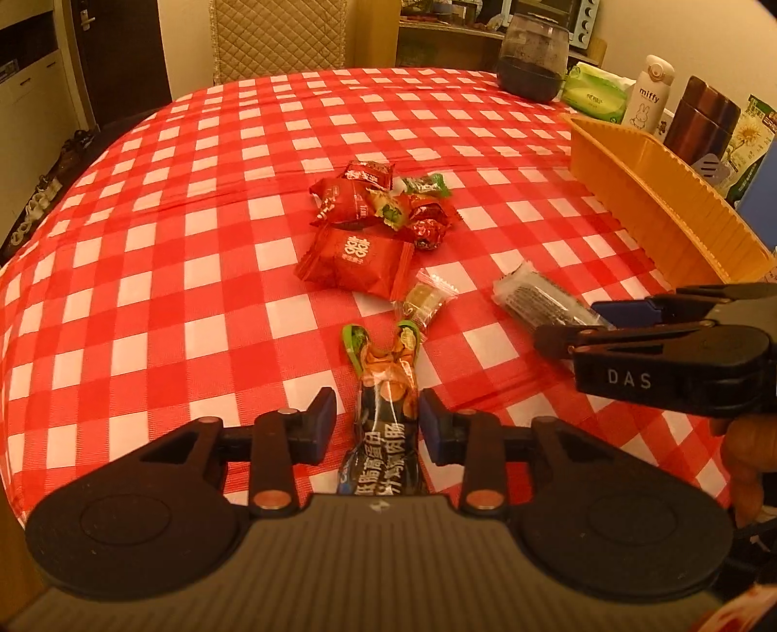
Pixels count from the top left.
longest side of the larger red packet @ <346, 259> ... 6.5 cm.
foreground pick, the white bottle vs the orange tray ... The orange tray.
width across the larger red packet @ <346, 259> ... 3.8 cm.
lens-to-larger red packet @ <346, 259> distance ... 21.9 cm.
